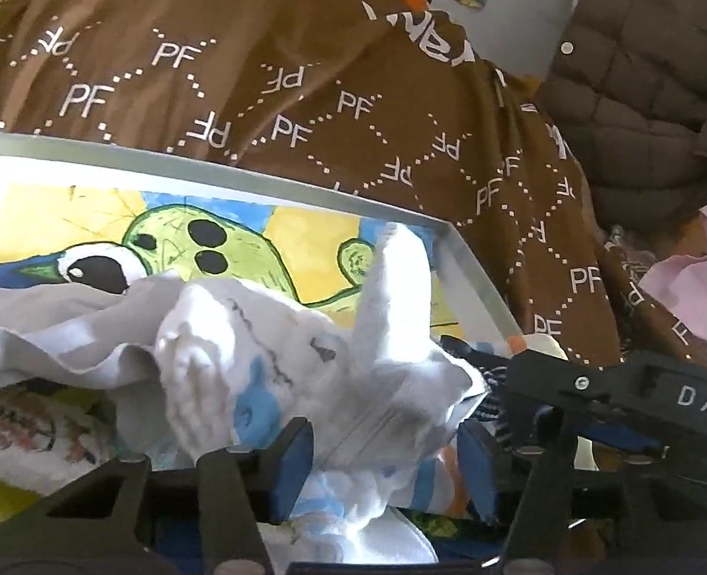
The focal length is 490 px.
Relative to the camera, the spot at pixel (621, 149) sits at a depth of 23.4 in.
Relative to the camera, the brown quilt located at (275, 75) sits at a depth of 14.6 in.
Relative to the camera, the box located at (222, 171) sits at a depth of 11.9 in.
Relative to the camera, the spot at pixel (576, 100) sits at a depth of 25.4 in.
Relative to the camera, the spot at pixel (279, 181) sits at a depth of 12.7 in.
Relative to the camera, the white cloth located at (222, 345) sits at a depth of 5.8 in.
